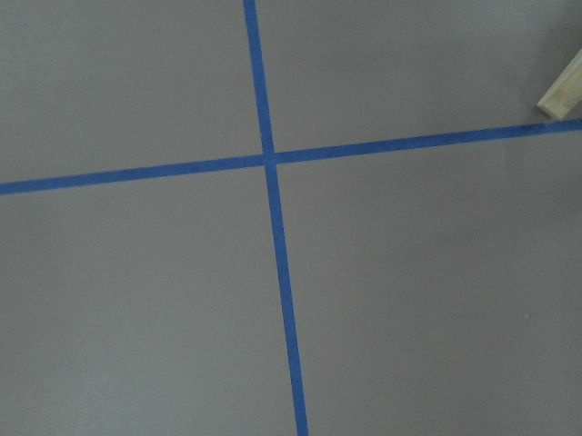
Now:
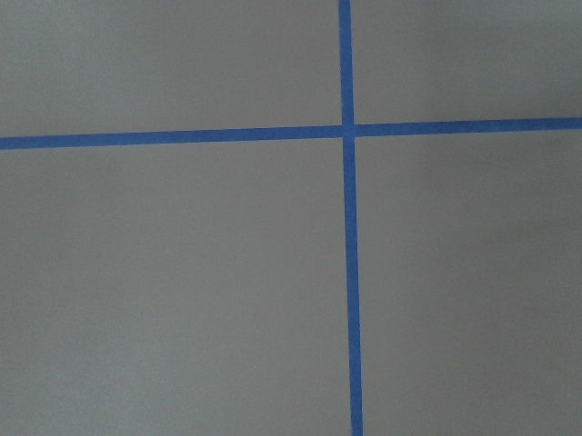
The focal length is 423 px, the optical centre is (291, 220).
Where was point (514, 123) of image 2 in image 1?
[426, 139]
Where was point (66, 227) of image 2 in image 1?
[6, 273]
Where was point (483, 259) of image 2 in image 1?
[408, 270]
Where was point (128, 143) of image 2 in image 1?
[58, 187]
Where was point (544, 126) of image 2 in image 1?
[455, 140]
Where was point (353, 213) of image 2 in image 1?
[281, 237]
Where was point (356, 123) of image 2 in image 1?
[276, 151]
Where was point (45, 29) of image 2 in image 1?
out of view
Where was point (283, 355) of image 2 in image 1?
[226, 377]
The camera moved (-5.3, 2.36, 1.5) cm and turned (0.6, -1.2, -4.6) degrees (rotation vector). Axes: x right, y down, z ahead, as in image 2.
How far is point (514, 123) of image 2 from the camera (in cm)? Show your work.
Same point in image 1: (426, 139)
Lens distortion: small
Without the rotation = (426, 139) rotated by (-0.6, 1.2, 4.6) degrees = (442, 155)
Disparity in x = 442 - 514 = -72 px
Pixels from centre = 442 - 291 = 151 px
Depth = (focal length * move right - pixels from centre * move ahead) / disparity = (423 * (-5.3) - 151 * 1.5) / (-72) = (-2241.9 - 226.5) / (-72) = -2468.4 / (-72) = 34.3 cm
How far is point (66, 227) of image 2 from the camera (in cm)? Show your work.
Same point in image 1: (6, 273)
Lens distortion: small
Without the rotation = (6, 273) rotated by (-0.6, 1.2, 4.6) degrees = (15, 254)
Disparity in x = 15 - 66 = -51 px
Pixels from centre = 15 - 291 = -276 px
Depth = (focal length * move right - pixels from centre * move ahead) / disparity = (423 * (-5.3) - (-276) * 1.5) / (-51) = (-2241.9 - (-414)) / (-51) = -1827.9 / (-51) = 35.8 cm
